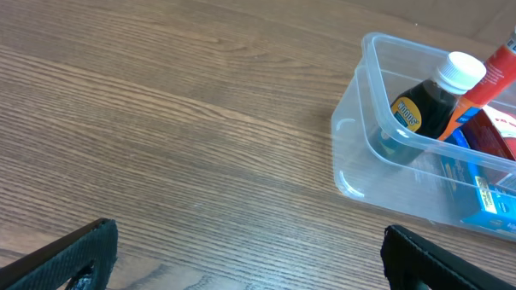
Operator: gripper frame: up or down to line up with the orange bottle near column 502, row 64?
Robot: up
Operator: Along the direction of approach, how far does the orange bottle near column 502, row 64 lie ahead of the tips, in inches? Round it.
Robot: 6
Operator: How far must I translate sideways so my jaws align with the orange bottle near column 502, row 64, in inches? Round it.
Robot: 8 to the right
